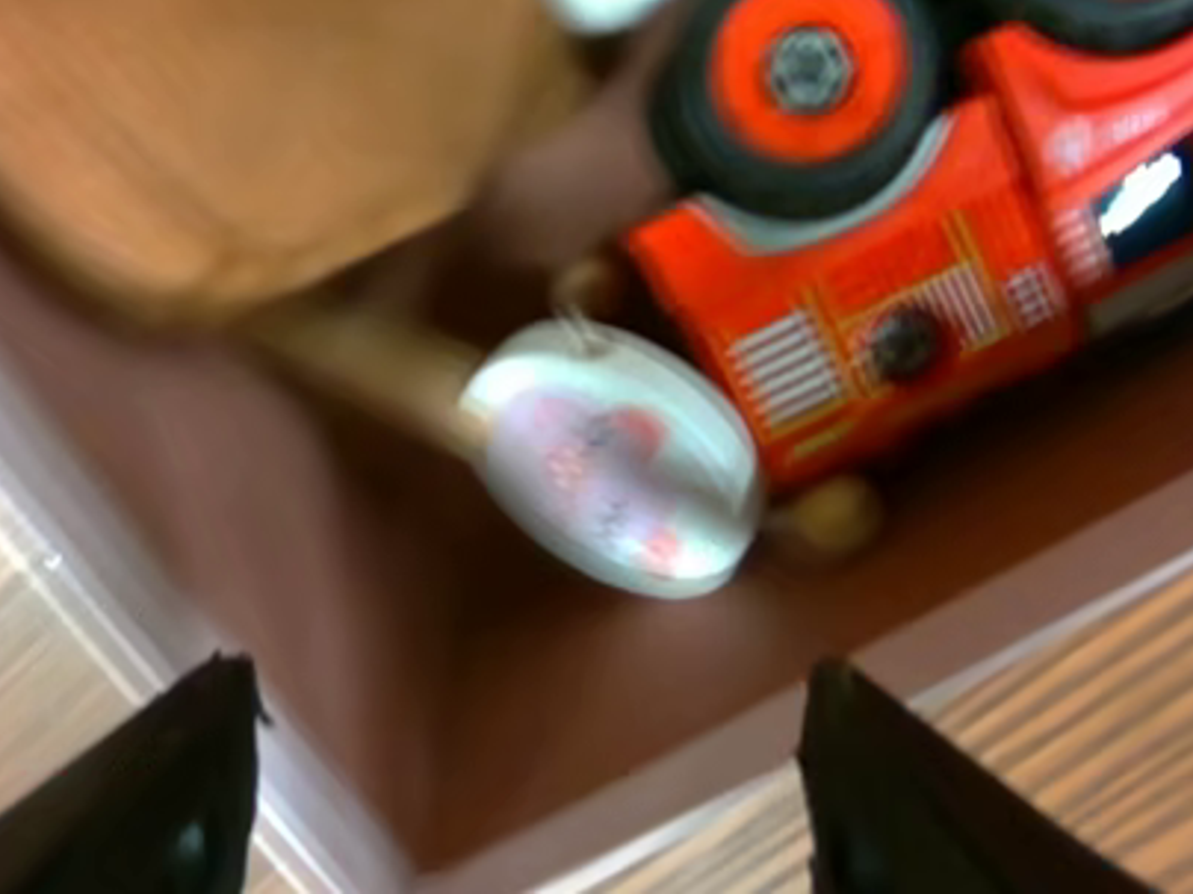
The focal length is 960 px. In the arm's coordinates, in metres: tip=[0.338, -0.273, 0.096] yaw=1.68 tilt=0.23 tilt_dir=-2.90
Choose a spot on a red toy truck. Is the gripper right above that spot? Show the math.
Red toy truck: pixel (910, 240)
Where the gripper would land: (540, 502)
Offset right in the picture ≈ 0.050 m
Offset up in the picture ≈ 0.042 m
Picture right, in the arm's axes = (cos(yaw), sin(yaw)) = (cos(1.68), sin(1.68)) = (-0.109, 0.994)
Picture up, in the arm's axes = (-sin(yaw), cos(yaw)) = (-0.994, -0.109)
Move = offset right * picture right + offset up * picture up = 0.050 * (-0.109, 0.994) + 0.042 * (-0.994, -0.109) = (-0.047, 0.045) m
Target = tip + move = (0.338, -0.273) + (-0.047, 0.045) = (0.291, -0.228) m
Length of the move = sqrt((-0.047)^2 + 0.045^2) = 0.065 m
Lined up (within 0.02 m)? 0.065 >= 0.02, so no
